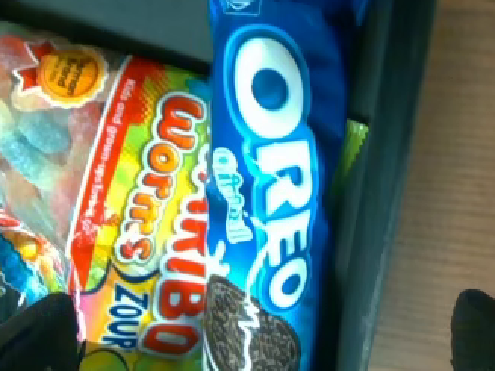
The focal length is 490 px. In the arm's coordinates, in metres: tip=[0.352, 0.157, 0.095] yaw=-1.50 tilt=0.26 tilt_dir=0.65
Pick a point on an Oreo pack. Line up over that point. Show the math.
Oreo pack: pixel (286, 2)
Where the gripper would land: (286, 219)
Error right in the image: about -0.001 m
Error up in the image: about 0.066 m
Image right, in the arm's axes = (cos(yaw), sin(yaw)) = (cos(-1.50), sin(-1.50)) = (0.071, -0.997)
Image up, in the arm's axes = (-sin(yaw), cos(yaw)) = (0.997, 0.071)
Move = error right * image right + error up * image up = -0.001 * (0.071, -0.997) + 0.066 * (0.997, 0.071) = (0.066, 0.006) m
Goal = tip + move = (0.352, 0.157) + (0.066, 0.006) = (0.418, 0.163) m
Distance to move = sqrt(0.066^2 + 0.006^2) = 0.066 m
Lined up to begin with (within 0.02 m)? 0.066 >= 0.02, so no
